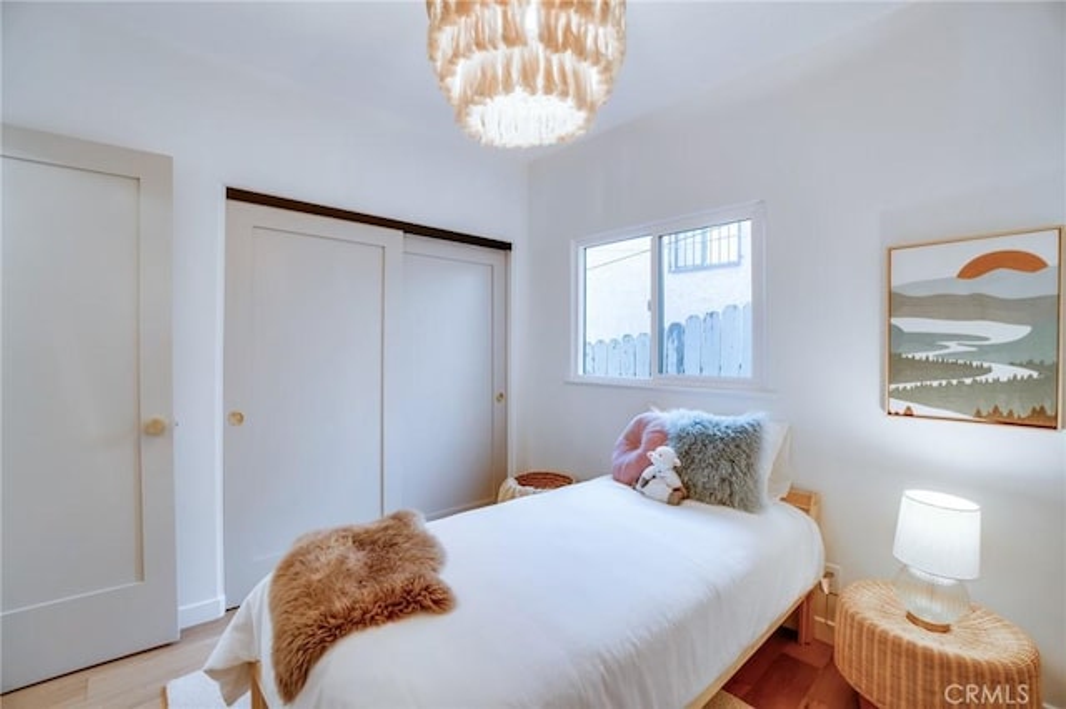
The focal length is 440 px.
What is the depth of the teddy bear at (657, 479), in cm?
207.4
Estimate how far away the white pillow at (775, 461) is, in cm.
207.8
